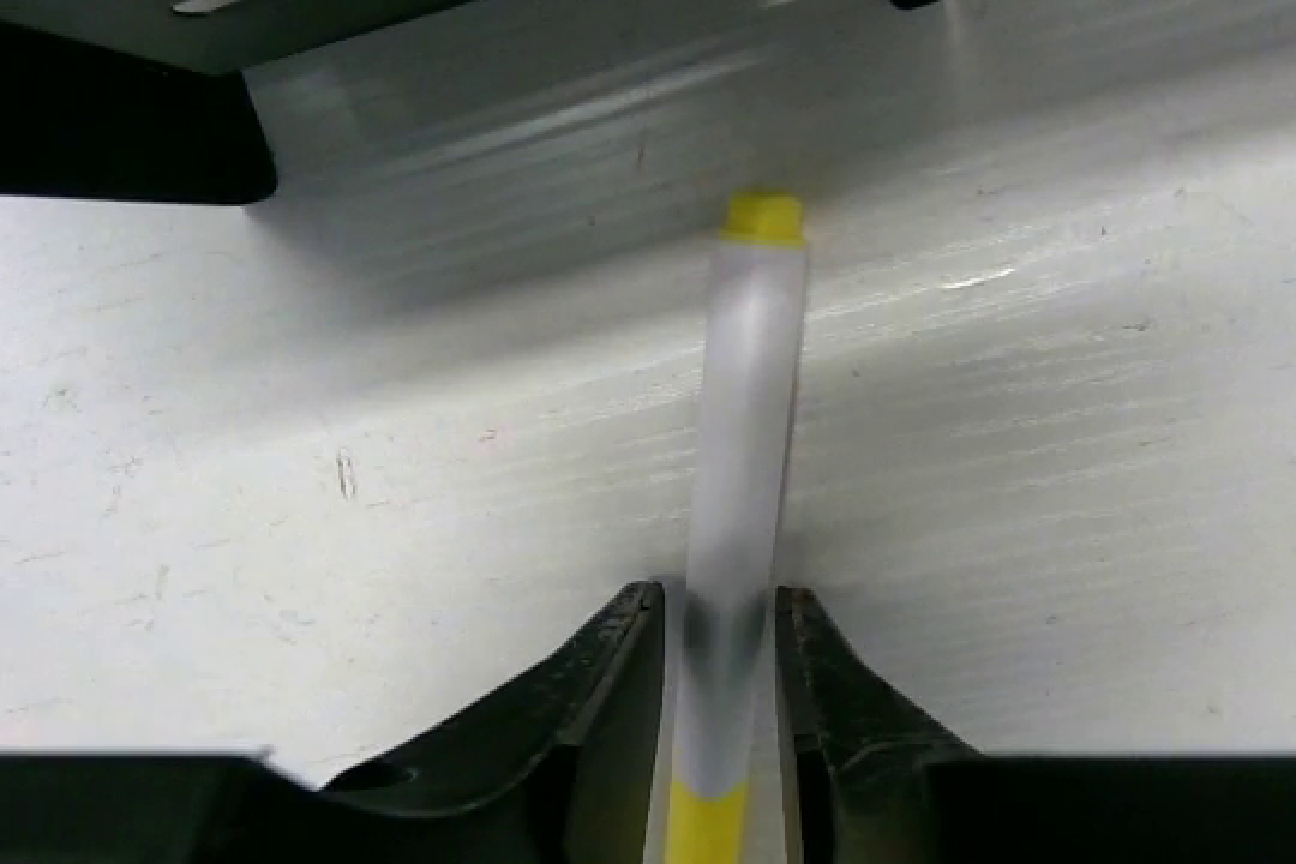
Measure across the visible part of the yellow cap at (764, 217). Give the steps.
Physical size ≈ 1.0 cm
Opposite edges: (729, 215), (801, 220)
Size in pixels = sqrt((801 - 729)^2 + (220 - 215)^2) = 72 px
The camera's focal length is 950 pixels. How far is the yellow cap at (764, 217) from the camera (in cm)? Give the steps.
Depth = focal length * physical size / size in pixels = 950 * 1.0 / 72 = 13.2 cm
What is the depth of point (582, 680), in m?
0.102
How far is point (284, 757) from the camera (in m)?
0.168
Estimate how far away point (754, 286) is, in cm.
13.9
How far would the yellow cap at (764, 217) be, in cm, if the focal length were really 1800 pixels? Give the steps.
Depth = focal length * physical size / size in pixels = 1800 * 1.0 / 72 = 25.0 cm
